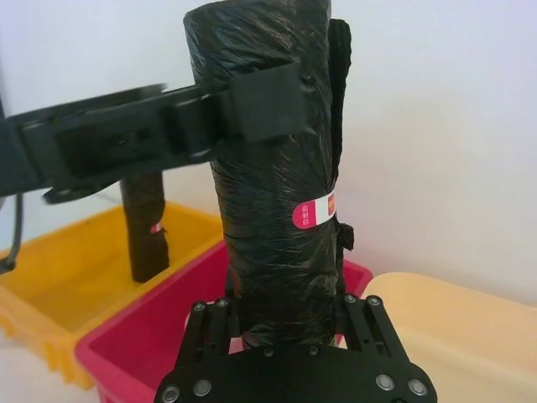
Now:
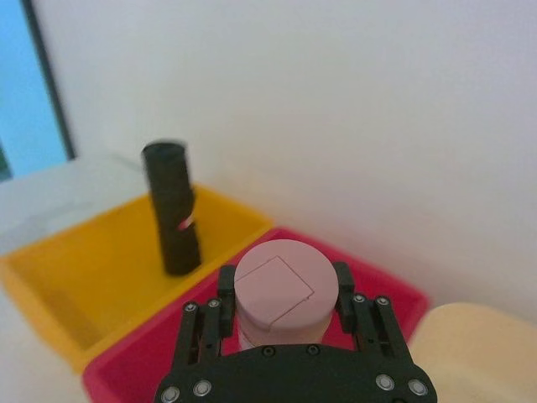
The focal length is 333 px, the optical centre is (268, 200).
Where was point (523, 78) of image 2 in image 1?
[422, 97]
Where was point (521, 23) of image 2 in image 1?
[415, 58]
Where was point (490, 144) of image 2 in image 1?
[406, 147]
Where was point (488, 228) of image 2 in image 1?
[412, 215]
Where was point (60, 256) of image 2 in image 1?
[29, 265]
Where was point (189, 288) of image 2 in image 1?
[166, 277]
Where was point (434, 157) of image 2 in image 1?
[366, 160]
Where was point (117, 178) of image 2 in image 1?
[76, 201]
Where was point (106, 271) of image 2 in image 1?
[74, 281]
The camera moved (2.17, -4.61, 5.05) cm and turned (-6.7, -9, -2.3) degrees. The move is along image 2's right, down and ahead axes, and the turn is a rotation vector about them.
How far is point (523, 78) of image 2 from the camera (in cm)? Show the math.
Match in image 1: (422, 97)
Lens distortion: small
Without the rotation = (422, 97) rotated by (6.7, 9, 2.3) degrees = (506, 48)
Shift in y = 48 - 78 = -30 px
Pixels from centre = 48 - 200 = -152 px
Depth = (focal length * move down - pixels from centre * move ahead) / shift = (333 * (-4.61) - (-152) * 5.05) / (-30) = (-1535.13 - (-767.6)) / (-30) = -767.53 / (-30) = 25.6 cm
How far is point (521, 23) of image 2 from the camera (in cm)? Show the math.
Match in image 1: (415, 58)
Lens distortion: small
Without the rotation = (415, 58) rotated by (6.7, 9, 2.3) degrees = (502, 1)
Shift in y = 1 - 23 = -22 px
Pixels from centre = 1 - 200 = -199 px
Depth = (focal length * move down - pixels from centre * move ahead) / shift = (333 * (-4.61) - (-199) * 5.05) / (-22) = (-1535.13 - (-1004.95)) / (-22) = -530.18 / (-22) = 24.1 cm
